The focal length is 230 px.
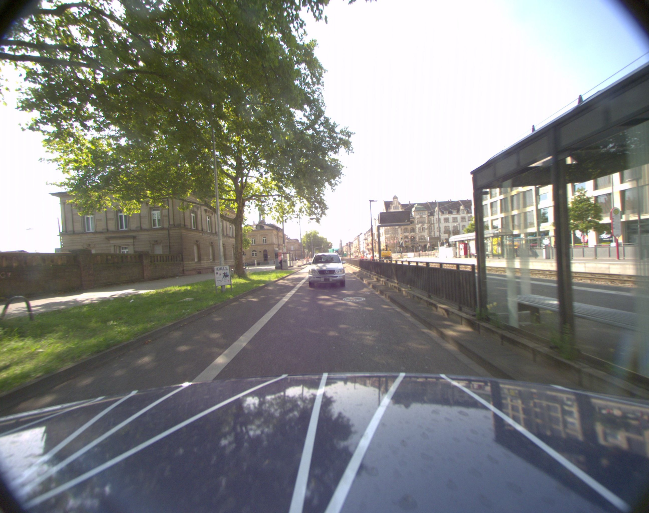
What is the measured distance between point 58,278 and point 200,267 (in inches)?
563

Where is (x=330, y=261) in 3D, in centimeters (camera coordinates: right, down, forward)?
(31, 13, 1394)

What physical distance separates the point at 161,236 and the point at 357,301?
24777 mm

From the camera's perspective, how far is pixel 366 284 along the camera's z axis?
12.3 m

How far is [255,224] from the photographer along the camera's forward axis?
71105 millimetres

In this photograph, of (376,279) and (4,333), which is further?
(376,279)

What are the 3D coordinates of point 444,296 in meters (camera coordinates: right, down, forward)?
(2.63, 0.83, 5.04)

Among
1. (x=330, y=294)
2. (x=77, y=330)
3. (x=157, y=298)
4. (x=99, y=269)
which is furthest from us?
(x=99, y=269)

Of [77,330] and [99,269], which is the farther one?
[99,269]

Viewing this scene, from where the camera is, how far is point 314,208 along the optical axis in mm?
20753

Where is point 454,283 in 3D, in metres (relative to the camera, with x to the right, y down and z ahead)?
(2.64, 0.50, 4.67)

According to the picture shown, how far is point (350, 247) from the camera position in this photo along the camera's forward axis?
1168 inches

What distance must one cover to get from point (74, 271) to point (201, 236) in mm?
14533

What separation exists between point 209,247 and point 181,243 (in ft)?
17.6

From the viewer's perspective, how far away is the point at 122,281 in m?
17.1

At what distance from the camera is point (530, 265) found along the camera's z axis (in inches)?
151

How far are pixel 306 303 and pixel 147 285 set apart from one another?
1517 centimetres

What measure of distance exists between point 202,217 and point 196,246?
13.7 ft

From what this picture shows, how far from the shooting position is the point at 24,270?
1178 centimetres

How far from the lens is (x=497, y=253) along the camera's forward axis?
23707mm

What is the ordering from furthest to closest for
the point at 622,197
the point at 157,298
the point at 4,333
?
1. the point at 622,197
2. the point at 157,298
3. the point at 4,333

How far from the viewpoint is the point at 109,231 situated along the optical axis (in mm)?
24463

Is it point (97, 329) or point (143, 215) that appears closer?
point (97, 329)
